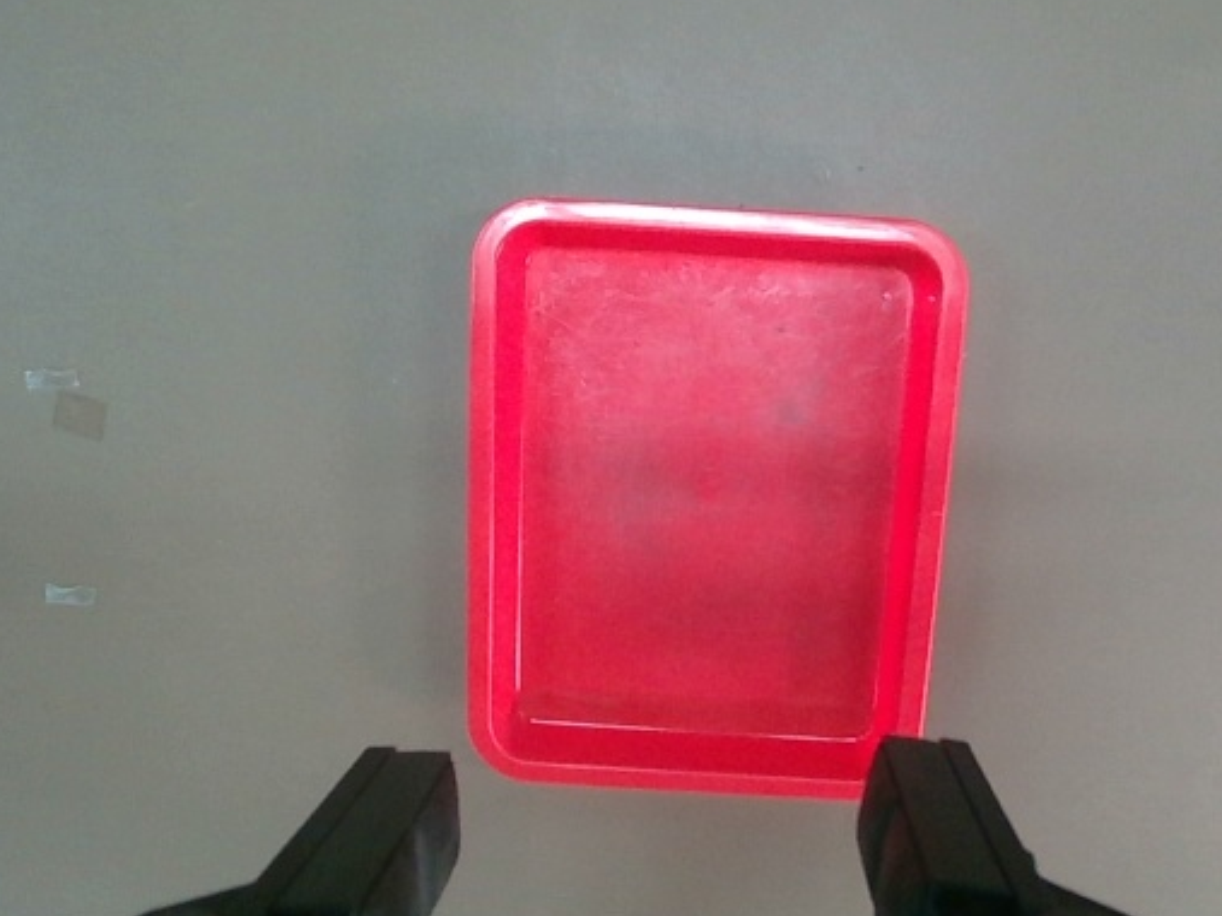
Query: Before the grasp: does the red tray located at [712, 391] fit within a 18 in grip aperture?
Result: Yes.
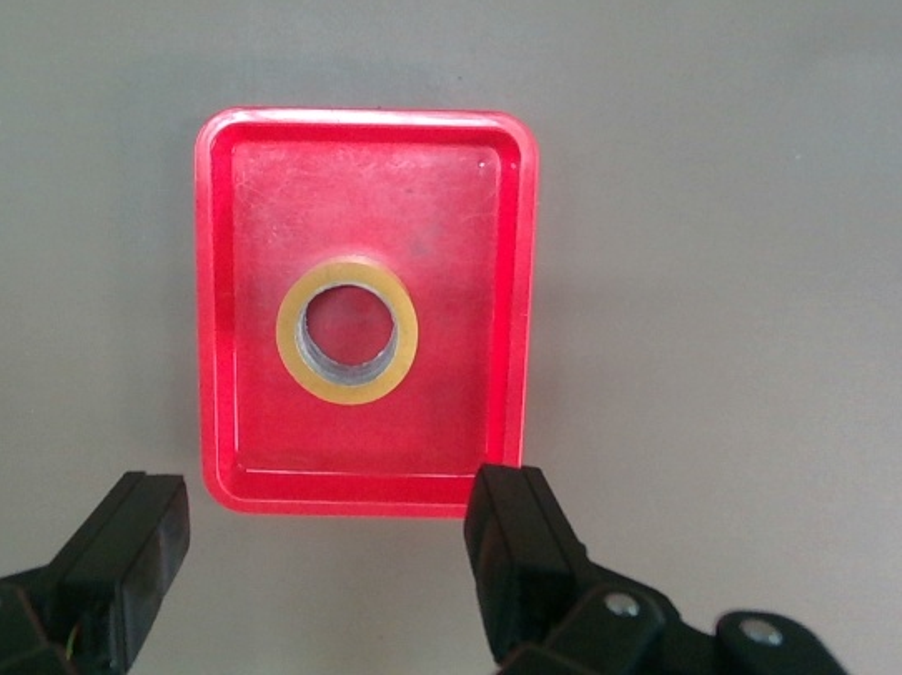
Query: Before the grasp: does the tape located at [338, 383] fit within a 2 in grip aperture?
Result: No.
